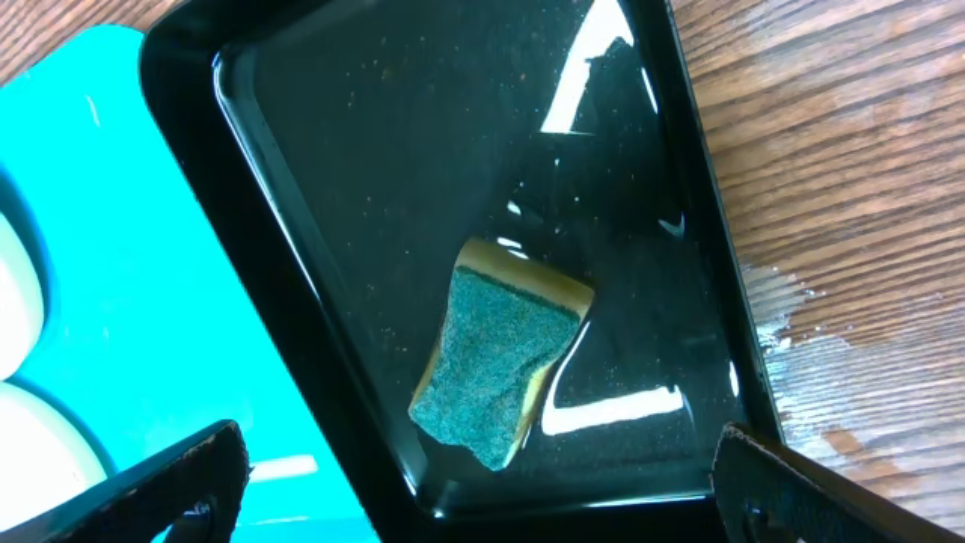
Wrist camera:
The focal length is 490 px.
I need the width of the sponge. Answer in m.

0.049

